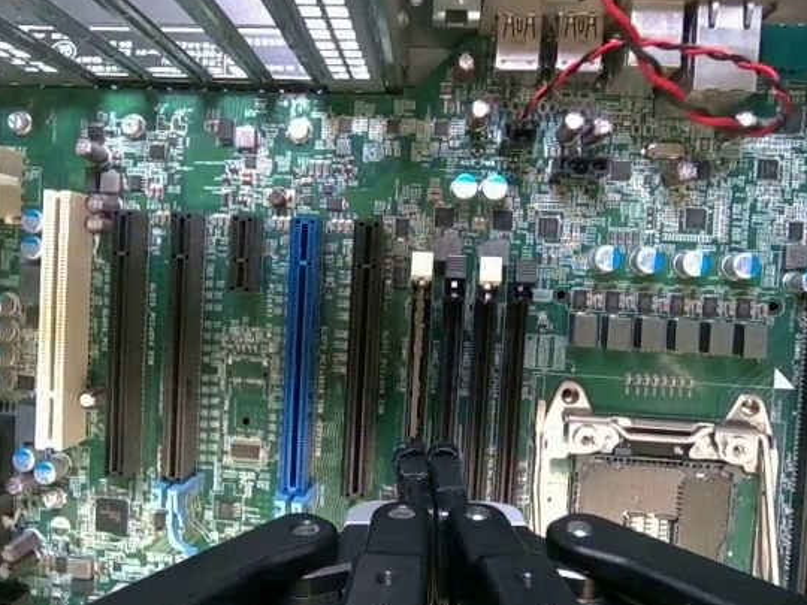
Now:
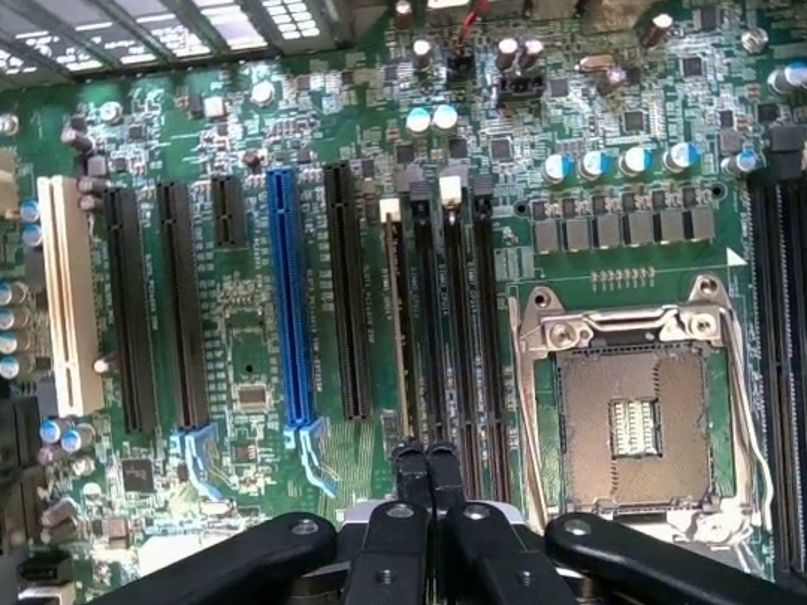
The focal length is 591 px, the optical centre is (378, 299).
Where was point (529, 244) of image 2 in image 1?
[564, 334]
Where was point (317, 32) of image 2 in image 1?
[368, 76]
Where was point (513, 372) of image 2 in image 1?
[527, 468]
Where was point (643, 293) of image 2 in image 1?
[678, 403]
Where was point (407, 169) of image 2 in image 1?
[444, 235]
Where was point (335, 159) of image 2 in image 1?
[368, 213]
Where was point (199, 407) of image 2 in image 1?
[187, 455]
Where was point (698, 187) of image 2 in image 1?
[754, 299]
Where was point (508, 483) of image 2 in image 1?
hidden
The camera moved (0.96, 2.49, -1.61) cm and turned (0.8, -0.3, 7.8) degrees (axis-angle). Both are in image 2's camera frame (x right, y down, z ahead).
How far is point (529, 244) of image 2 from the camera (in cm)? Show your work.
In image 1: (564, 334)
Lens distortion: small
Corrected for the turn = (564, 334) rotated by (-0.8, 0.3, -7.8) degrees = (571, 316)
Disparity in y = 316 − 244 = 72 px
Pixels from centre = 316 − 299 = 17 px
Depth = (focal length × move down − pixels from centre × move ahead) / disparity = (591 × 2.49 − 17 × (-1.61)) / 72 = (1471.59 − (-27.37)) / 72 = 1498.96 / 72 = 20.8 cm
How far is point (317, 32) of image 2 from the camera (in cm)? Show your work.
In image 1: (368, 76)
Lens distortion: small
Corrected for the turn = (368, 76) rotated by (-0.8, 0.3, -7.8) degrees = (342, 89)
Disparity in y = 89 − 32 = 57 px
Pixels from centre = 89 − 299 = -210 px
Depth = (focal length × move down − pixels from centre × move ahead) / disparity = (591 × 2.49 − (-210) × (-1.61)) / 57 = (1471.59 − 338.1) / 57 = 1133.49 / 57 = 19.9 cm
